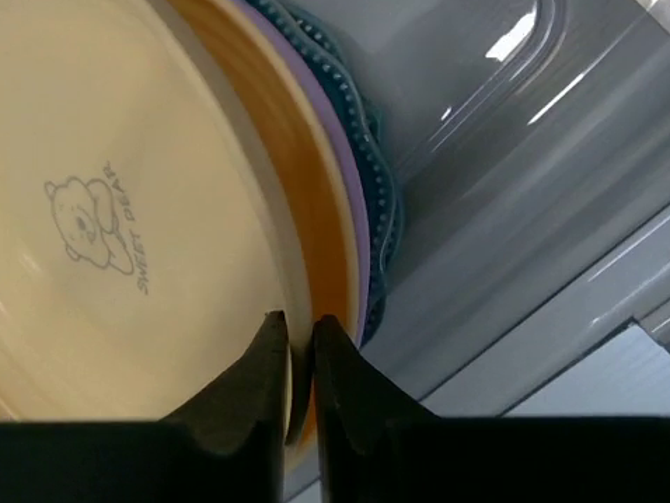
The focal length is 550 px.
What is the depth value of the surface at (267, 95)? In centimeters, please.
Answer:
It's roughly 14.7 cm from the lens.
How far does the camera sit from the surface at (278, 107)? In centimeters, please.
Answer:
It's about 14.7 cm away.
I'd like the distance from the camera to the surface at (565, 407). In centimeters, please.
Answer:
The camera is 24.0 cm from the surface at (565, 407).
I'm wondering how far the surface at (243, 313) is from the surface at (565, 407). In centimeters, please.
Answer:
Just about 15.4 cm.
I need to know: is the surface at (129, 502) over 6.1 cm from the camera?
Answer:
nope
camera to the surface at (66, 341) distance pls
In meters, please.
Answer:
Maybe 0.205 m.
